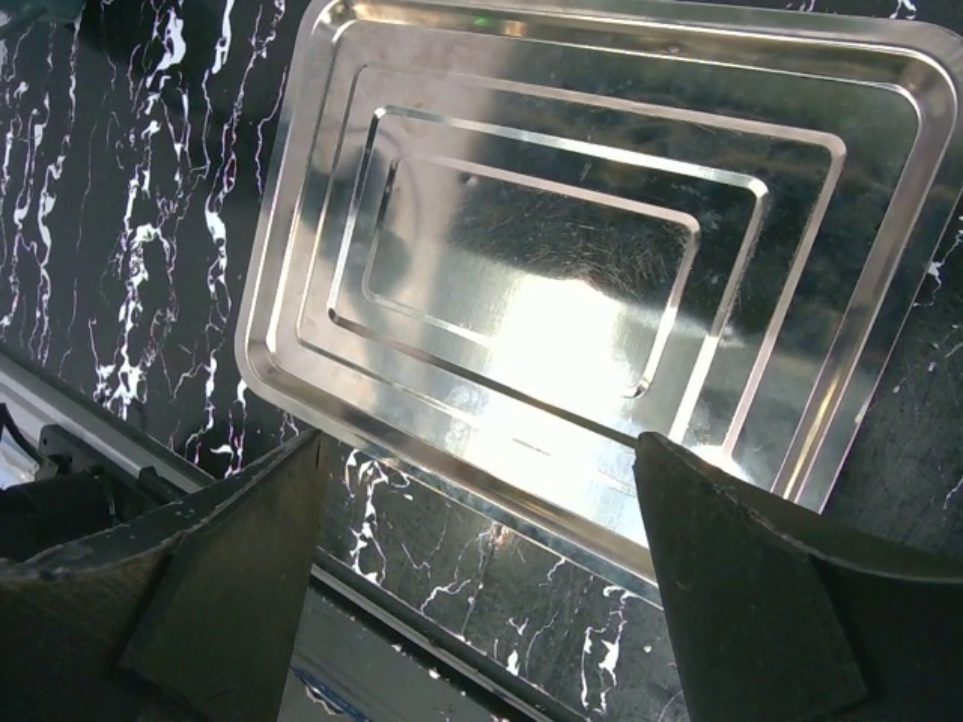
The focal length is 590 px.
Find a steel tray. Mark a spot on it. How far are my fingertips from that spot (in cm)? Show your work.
Where the fingertips would meet: at (480, 444), depth ~ 14.9 cm
Steel tray: at (566, 229), depth ~ 29.3 cm
Forward = object depth - fingertip depth = 29.3 - 14.9 = 14.4 cm
Right of the fingertips ~ 4.1 cm
Down from the fingertips ~ -8.8 cm
Distance = sqrt(forward**2 + right**2 + down**2) = sqrt(14.4**2 + 4.1**2 + (-8.8)**2) = 17.4 cm
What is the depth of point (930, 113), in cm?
22.1
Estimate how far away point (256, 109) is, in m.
0.387
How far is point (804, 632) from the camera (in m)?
0.070
